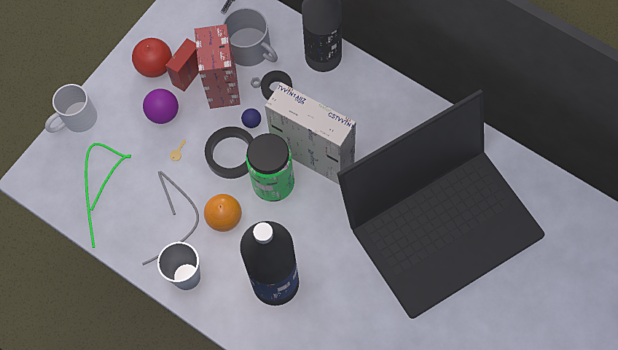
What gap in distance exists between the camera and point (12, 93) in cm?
293.8

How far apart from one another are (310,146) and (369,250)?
226 mm

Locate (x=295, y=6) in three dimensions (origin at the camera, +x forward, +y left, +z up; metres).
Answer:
(2.167, 0.032, 0.396)

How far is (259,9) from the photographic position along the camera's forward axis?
6.408 ft

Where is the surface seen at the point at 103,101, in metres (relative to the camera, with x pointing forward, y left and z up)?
(1.884, 0.419, 0.149)

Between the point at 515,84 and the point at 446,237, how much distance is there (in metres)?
0.352

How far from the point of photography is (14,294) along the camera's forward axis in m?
2.697

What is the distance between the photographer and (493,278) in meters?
1.725

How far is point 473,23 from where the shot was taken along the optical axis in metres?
1.760

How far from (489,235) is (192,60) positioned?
674 millimetres

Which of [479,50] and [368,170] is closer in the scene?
[368,170]

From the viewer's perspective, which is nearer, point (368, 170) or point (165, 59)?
point (368, 170)

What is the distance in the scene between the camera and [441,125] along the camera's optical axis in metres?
1.660

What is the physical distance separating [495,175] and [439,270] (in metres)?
0.221

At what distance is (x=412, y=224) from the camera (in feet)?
5.756

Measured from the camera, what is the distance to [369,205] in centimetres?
172.3
